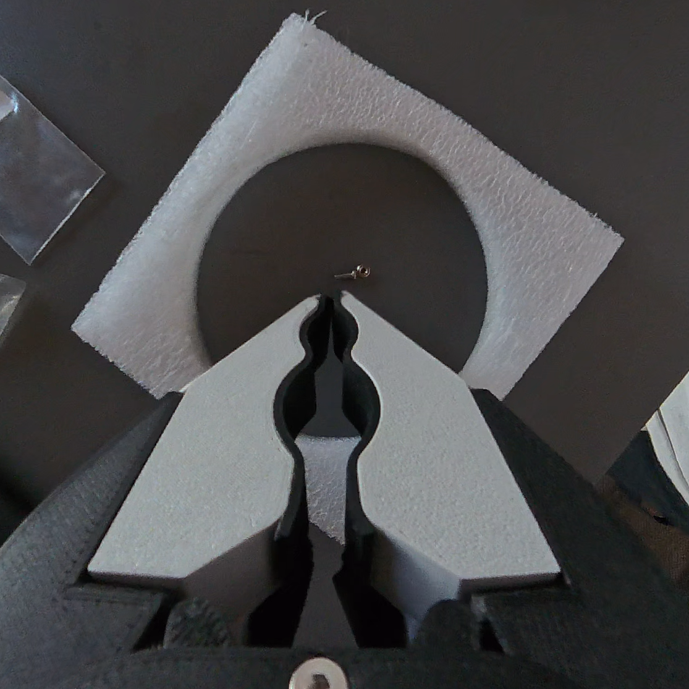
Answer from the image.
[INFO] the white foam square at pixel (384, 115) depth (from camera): 145mm
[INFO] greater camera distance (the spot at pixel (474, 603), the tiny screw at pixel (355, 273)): the tiny screw at pixel (355, 273)
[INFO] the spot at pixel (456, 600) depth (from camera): 63mm
